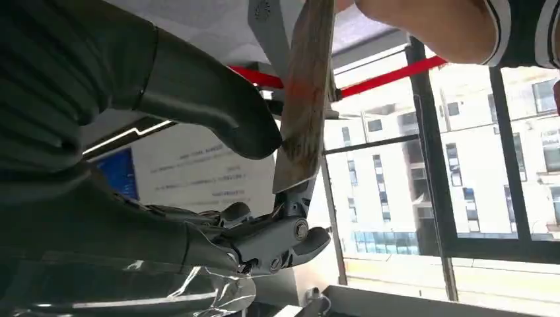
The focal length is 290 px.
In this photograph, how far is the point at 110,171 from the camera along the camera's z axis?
5284 mm

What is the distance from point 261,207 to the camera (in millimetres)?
3269

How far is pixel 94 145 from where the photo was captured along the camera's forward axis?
5691 millimetres
